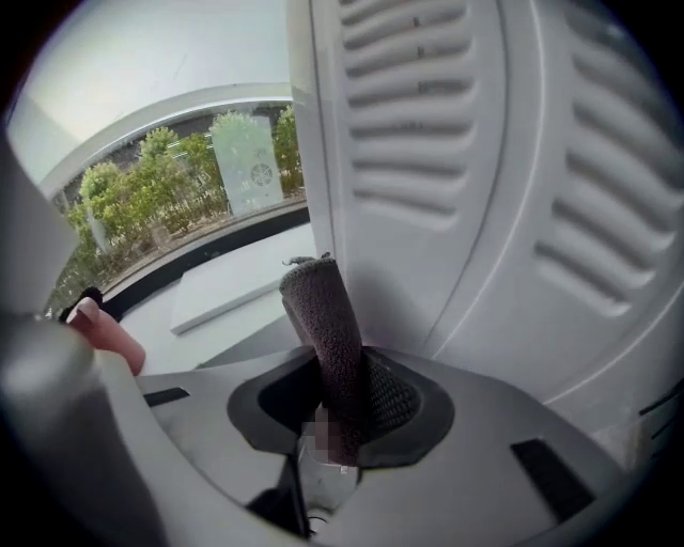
(1) Give me the direct distance from point (263, 215) to the dark grey rolled fleece cloth at (327, 322).
Solution: It comes to 481 mm.
(2) Give me the direct distance from point (356, 354) to point (379, 385).
Solution: It comes to 23 mm.
(3) Give me the direct distance from point (312, 307) to point (384, 385).
Solution: It comes to 58 mm.
(4) Give me the direct distance from point (371, 403) to point (338, 293).
Solution: It comes to 74 mm.
